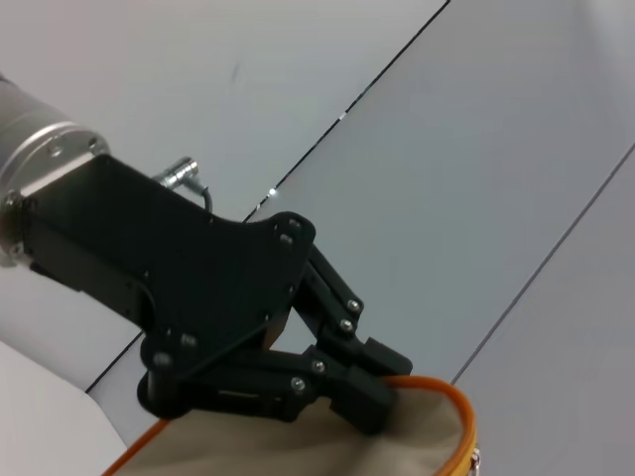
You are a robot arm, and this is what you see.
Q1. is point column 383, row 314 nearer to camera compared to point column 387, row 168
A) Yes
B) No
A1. A

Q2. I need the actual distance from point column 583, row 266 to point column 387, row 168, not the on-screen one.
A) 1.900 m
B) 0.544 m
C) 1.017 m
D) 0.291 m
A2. D

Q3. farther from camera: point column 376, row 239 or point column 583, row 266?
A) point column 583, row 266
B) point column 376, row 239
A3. B

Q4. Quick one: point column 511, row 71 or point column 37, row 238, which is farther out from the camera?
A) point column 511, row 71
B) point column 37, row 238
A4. A

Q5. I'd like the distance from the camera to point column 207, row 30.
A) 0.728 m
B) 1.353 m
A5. A

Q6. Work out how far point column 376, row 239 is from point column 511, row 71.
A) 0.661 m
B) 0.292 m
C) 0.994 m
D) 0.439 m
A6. B

